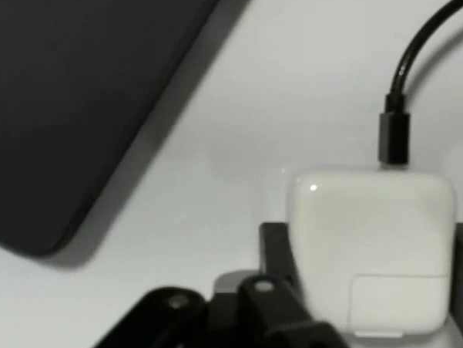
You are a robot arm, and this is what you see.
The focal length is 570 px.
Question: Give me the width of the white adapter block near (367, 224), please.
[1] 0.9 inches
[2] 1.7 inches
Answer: [2] 1.7 inches

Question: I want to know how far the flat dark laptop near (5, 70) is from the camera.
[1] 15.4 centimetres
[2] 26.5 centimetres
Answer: [1] 15.4 centimetres

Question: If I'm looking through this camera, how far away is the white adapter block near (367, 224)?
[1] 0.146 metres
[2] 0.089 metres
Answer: [1] 0.146 metres

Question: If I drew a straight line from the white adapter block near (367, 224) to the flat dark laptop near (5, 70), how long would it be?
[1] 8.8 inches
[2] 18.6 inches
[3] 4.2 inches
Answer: [3] 4.2 inches

